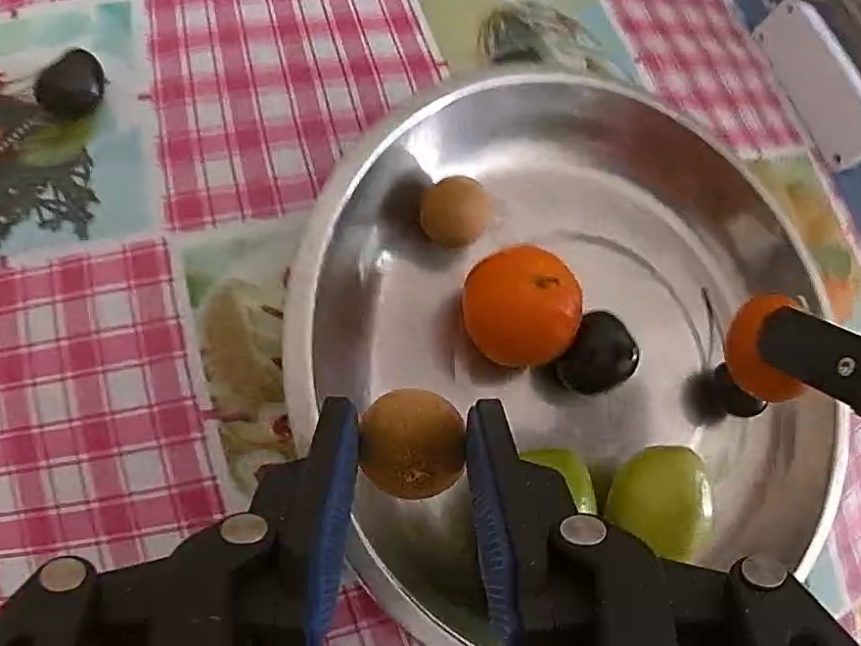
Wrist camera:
### Give me the depth of the orange fruit near column 521, row 302. Reply in plain English.
The distance between the lens and the orange fruit near column 521, row 302 is 18.6cm.

### The orange fruit near column 521, row 302 — how wide is it in reality? Reply in plain English.
The span of the orange fruit near column 521, row 302 from edge to edge is 3.9cm.

### Find the distance between the small brown fruit near column 413, row 431 and the camera. Reply in plain English.
From the lens, the small brown fruit near column 413, row 431 is about 12.0cm away.

### How far is the small brown fruit near column 413, row 431 to the orange fruit near column 521, row 302? Reply in plain English.
The distance from the small brown fruit near column 413, row 431 to the orange fruit near column 521, row 302 is 7.7cm.

